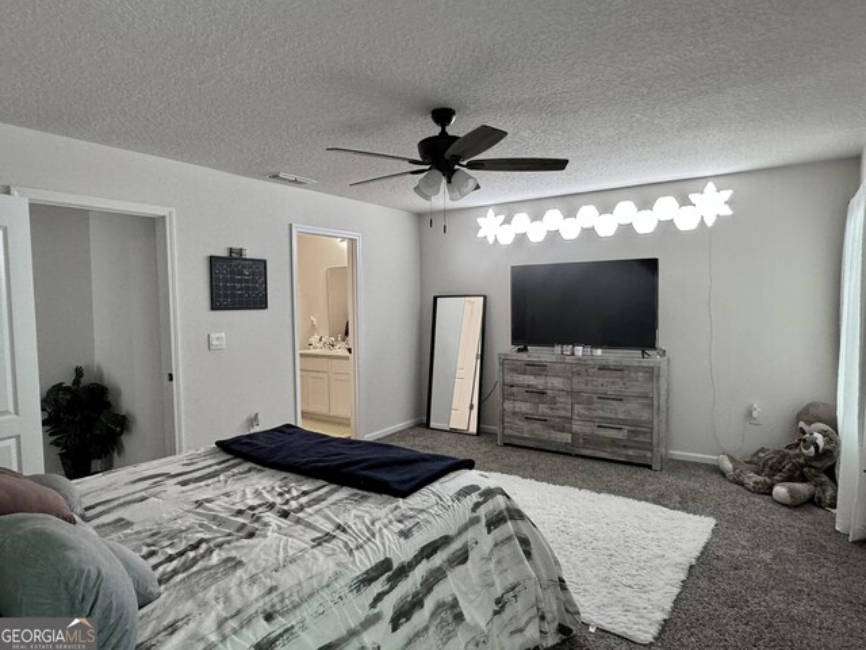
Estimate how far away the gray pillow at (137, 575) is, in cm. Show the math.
Edge pixels: (108, 538), (145, 606)
Real size ≈ 19.9 cm
Apparent size = √((145 − 108)² + (606 − 538)²) = 77 px
Focal length ≈ 510 px
Depth = focal length × real size ÷ apparent size = 510 × 19.9 ÷ 77 = 131.8 cm
